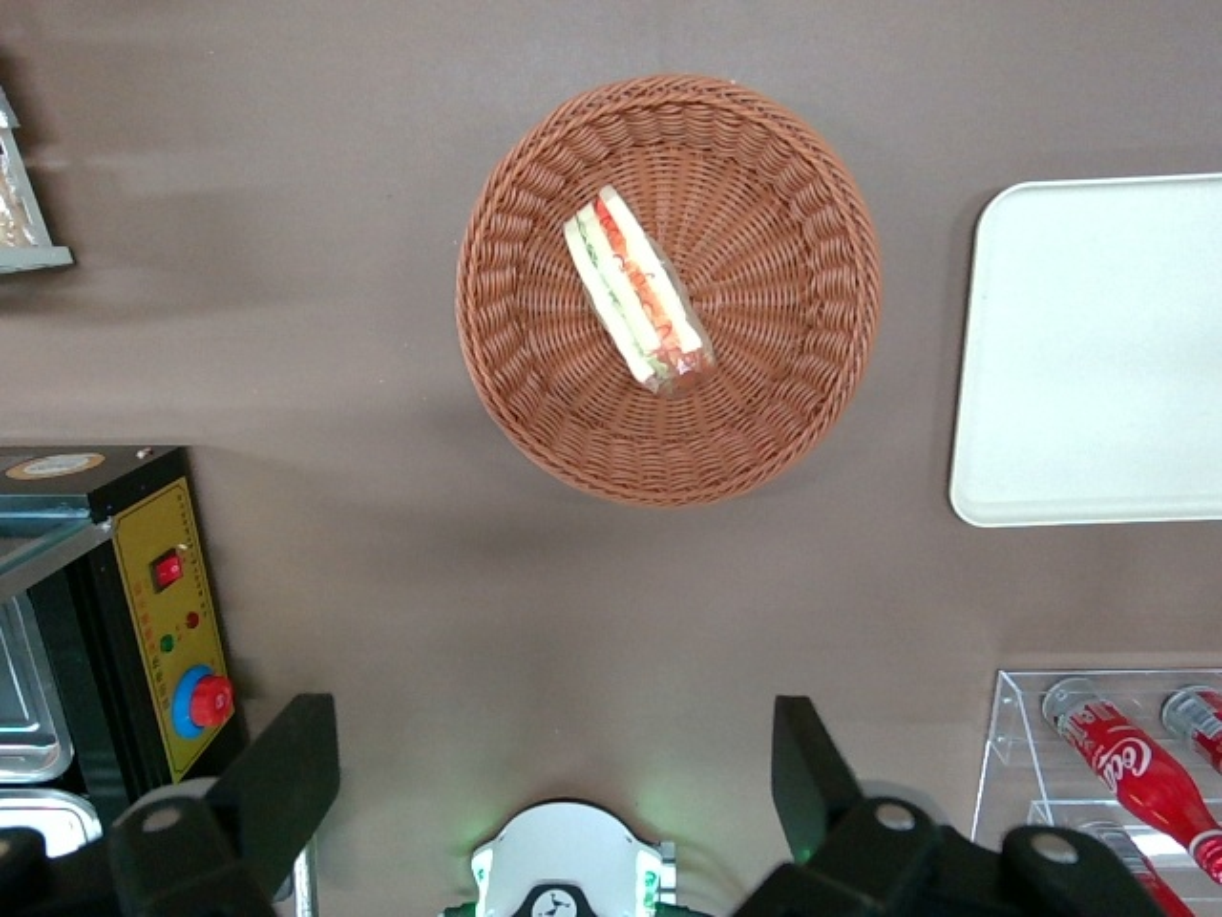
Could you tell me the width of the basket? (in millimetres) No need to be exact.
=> about 290 millimeters
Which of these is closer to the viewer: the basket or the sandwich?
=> the sandwich
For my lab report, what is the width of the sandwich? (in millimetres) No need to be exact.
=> about 53 millimeters
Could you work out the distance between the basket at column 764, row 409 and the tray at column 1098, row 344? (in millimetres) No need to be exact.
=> about 260 millimeters
